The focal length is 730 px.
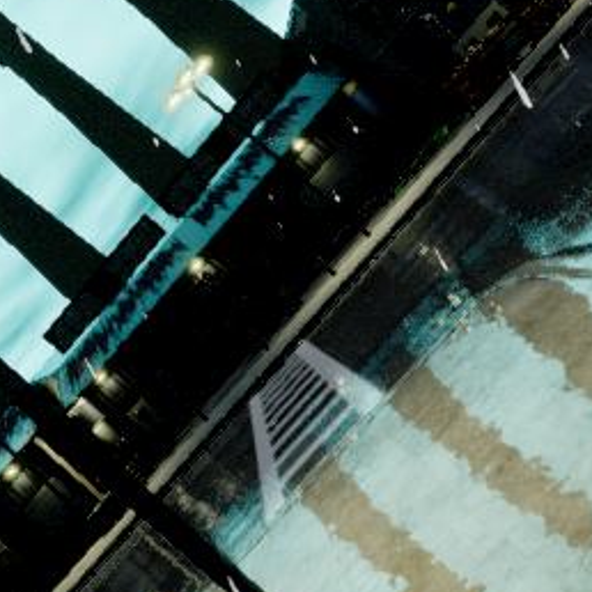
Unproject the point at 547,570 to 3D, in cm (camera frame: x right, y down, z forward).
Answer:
(148, 171, 489)

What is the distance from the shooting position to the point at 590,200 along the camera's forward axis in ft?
36.8

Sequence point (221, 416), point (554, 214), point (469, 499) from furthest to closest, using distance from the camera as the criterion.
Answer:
1. point (221, 416)
2. point (554, 214)
3. point (469, 499)

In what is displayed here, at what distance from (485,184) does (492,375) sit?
1184 cm

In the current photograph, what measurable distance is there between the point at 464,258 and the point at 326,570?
28.0ft

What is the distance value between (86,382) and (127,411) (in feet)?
20.9

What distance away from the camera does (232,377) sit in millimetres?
37513

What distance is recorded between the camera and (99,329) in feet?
143

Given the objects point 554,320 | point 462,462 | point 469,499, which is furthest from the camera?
point 554,320

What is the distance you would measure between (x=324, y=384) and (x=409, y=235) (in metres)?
8.26

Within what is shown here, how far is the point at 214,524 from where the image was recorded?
15130 millimetres

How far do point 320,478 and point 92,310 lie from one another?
4025cm

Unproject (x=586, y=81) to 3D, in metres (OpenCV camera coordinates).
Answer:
(6.18, -4.72, 18.58)

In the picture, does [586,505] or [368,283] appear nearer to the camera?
[586,505]

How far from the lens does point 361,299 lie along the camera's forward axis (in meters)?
21.9

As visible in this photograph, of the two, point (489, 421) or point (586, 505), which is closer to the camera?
point (586, 505)

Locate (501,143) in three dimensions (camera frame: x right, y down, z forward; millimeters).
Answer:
(5318, -4104, 22236)

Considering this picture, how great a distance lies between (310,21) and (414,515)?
3605 centimetres

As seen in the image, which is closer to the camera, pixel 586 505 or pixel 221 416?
pixel 586 505

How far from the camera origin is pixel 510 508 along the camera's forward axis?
5810 millimetres

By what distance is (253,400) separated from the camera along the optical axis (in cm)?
2498

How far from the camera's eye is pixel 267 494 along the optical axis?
527 inches

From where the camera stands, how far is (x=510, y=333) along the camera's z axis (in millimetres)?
8744
